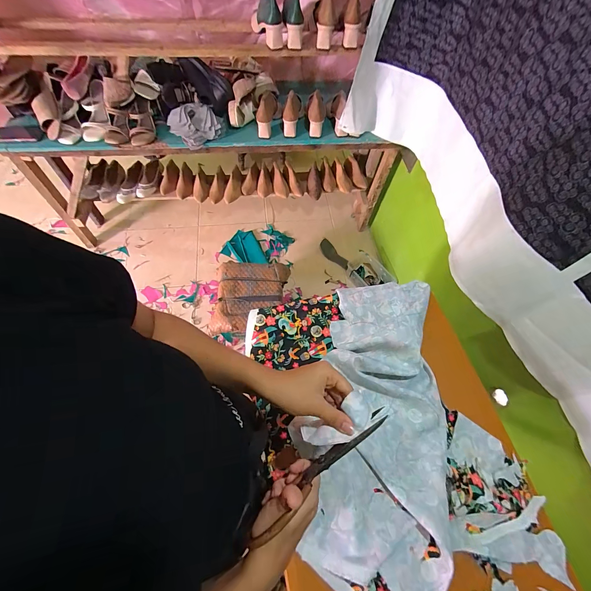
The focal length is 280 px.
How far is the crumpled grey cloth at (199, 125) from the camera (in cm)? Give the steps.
Edge pixels: (179, 106), (211, 140)
Actual size ≈ 17.9 cm
Apparent size = √((211 − 179)² + (140 − 106)²) = 47 px
Distance from the camera = focal length × actual size / apparent size = 280 × 17.9 / 47 = 106.6 cm
